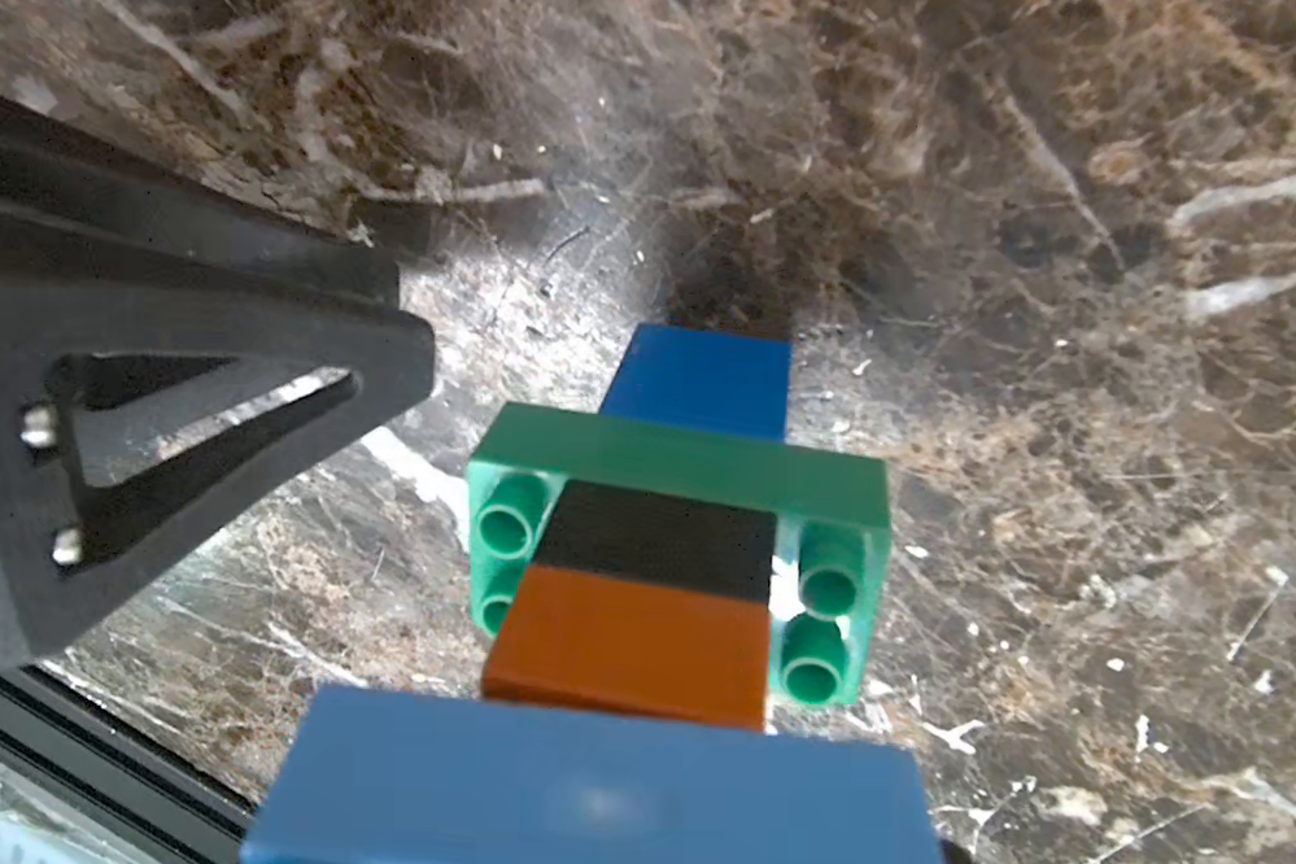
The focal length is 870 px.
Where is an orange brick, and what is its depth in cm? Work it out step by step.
Position in the image: (605, 644)
Edge pixels: (501, 630), (766, 661)
Size in the image = sqrt((766 - 501)^2 + (661 - 630)^2) = 267 px
Real size: about 3.1 cm
Distance from the camera = focal length * real size / size in the image = 870 * 3.1 / 267 = 10.1 cm
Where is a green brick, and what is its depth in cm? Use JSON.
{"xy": [821, 492], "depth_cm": 12.9}
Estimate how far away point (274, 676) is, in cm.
27.5
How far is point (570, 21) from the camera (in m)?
0.166
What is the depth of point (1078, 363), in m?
0.172
